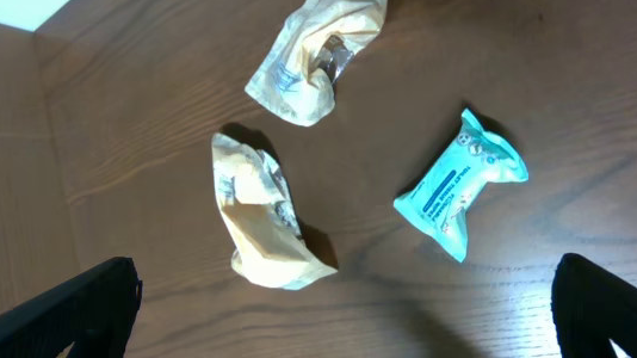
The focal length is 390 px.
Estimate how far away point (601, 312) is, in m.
0.08
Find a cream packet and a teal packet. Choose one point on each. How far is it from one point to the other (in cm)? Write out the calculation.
Cream packet: pixel (331, 29), depth: about 39.9 cm
Teal packet: pixel (478, 161), depth: about 34.1 cm
Difference across the image: about 18.6 cm
Depth difference = 39.9 - 34.1 = 5.8 cm
Total distance = sqrt(difference across the image^2 + depth difference^2) = sqrt(18.6^2 + 5.8^2) = 19.5 cm
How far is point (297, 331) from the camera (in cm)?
47.4
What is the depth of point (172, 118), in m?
0.57
